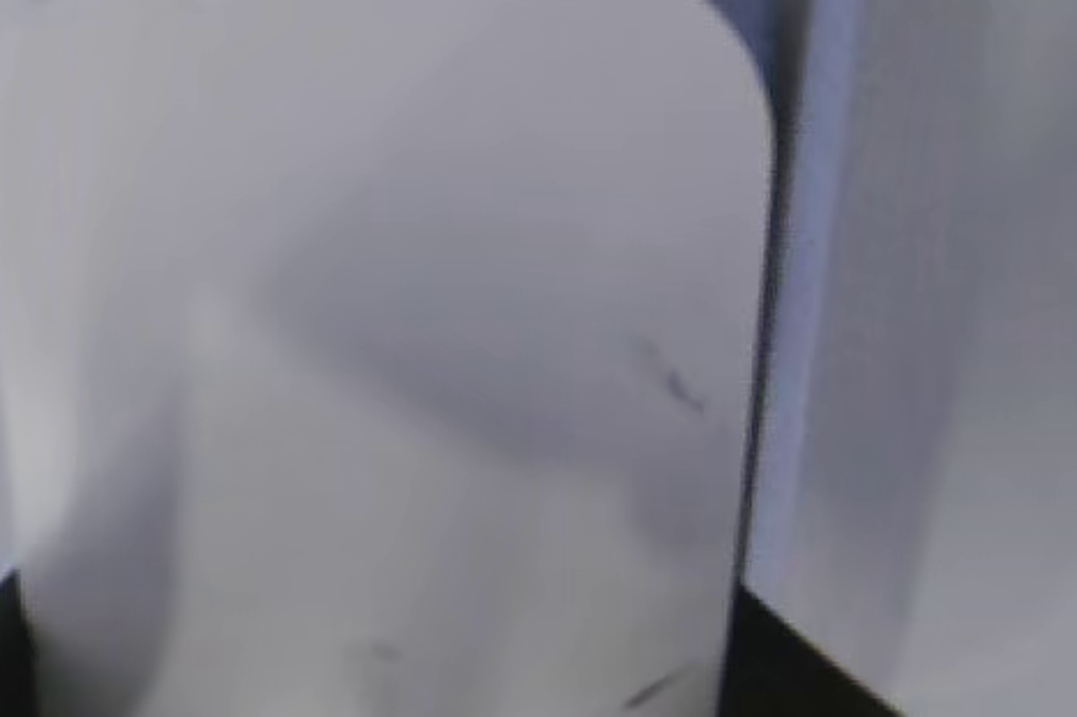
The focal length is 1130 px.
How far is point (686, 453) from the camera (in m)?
0.090
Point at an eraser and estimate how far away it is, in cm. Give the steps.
Location: (383, 459)
Edges: (12, 469), (741, 469)
Apparent size = 741 - 12 = 729 px
Physical size: about 5.9 cm
Distance from the camera = focal length * physical size / apparent size = 1130 * 5.9 / 729 = 9.1 cm
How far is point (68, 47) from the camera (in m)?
0.084
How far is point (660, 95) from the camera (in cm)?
8.3
